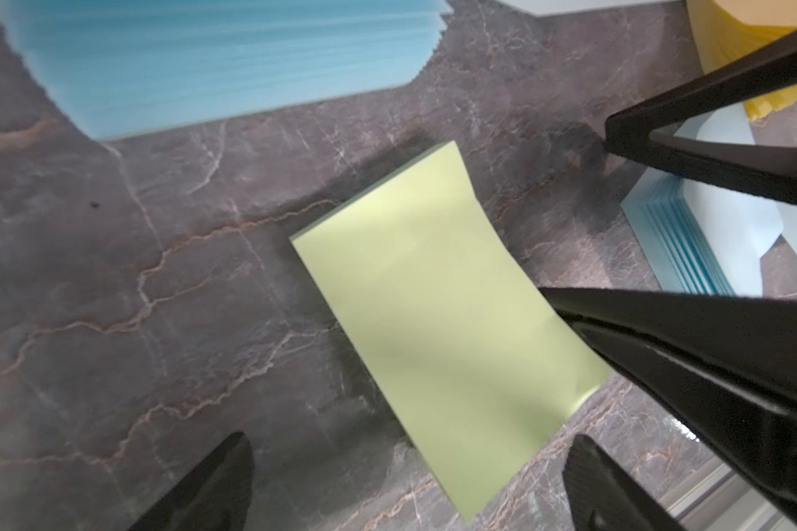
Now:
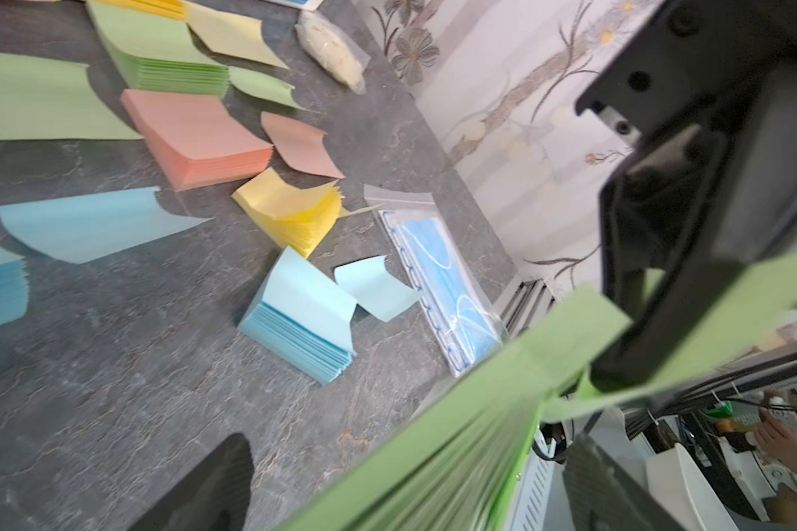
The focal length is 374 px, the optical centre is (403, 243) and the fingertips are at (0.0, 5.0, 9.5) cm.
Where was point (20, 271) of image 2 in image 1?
[440, 1]
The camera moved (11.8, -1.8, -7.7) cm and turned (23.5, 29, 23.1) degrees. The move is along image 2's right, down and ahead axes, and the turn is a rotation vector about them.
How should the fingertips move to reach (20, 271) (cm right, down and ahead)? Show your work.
In image 1: (440, 1)
Lens distortion: small
Without the rotation = (440, 1) rotated by (-23.5, -29, -23.1) degrees = (185, 205)
Disparity in x = 185 − 20 = 165 px
Pixels from centre = 185 − 403 = -218 px
Depth = (focal length × move right − pixels from centre × move ahead) / disparity = (374 × 11.8 − (-218) × (-7.7)) / 165 = (4413.2 − 1678.6) / 165 = 2734.6 / 165 = 16.6 cm
Right of the camera = (x − centre x) × depth / focal length = (20 − 403) × 16.6 / 374 = -17.0 cm
Down from the camera = (y − centre y) × depth / focal length = (271 − 243) × 16.6 / 374 = 1.2 cm
Offset = (right, down, depth) − fingertips = (-17.0, 1.2, 16.6) − (0.0, 5.0, 9.5) = (-17.0, -3.8, 7.1) cm
Between the fingers? no
